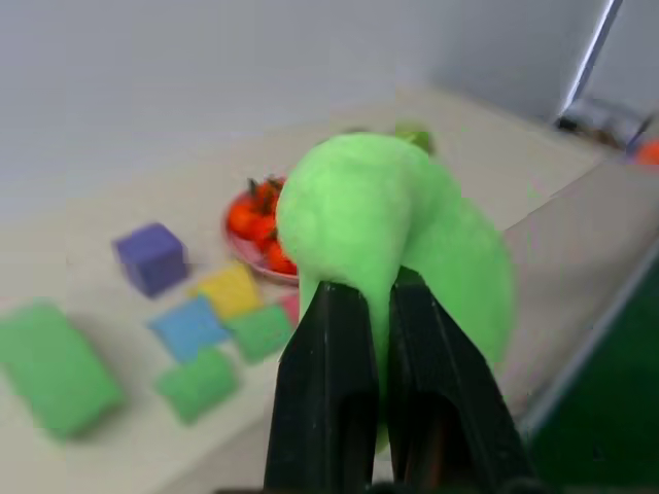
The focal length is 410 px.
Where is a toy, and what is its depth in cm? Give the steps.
Location: (151, 254)
Endpoints: (139, 228), (168, 287)
Span in pixels = √((168 - 139)² + (287 - 228)²) = 66 px
Actual span ≈ 6.4 cm
Depth = focal length × actual span / span in pixels = 410 × 6.4 / 66 = 39.8 cm
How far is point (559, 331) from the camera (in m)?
0.369
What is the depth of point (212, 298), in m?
0.361
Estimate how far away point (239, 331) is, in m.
0.339
